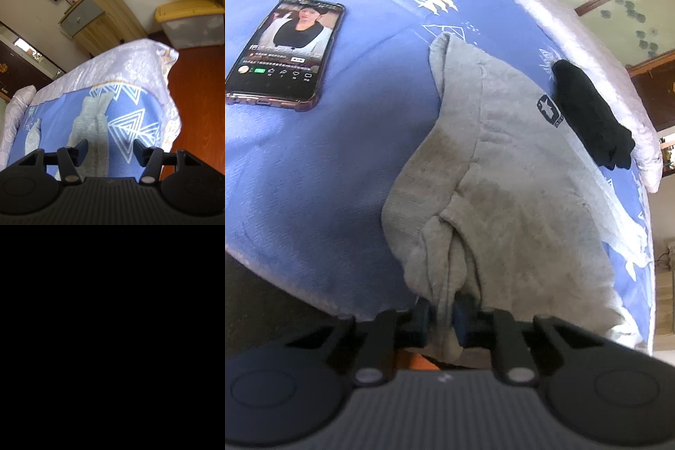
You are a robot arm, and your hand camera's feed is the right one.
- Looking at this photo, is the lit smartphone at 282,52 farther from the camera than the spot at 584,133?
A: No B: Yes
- A
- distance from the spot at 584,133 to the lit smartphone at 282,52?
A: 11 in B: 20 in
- B
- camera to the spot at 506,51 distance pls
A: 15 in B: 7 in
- A
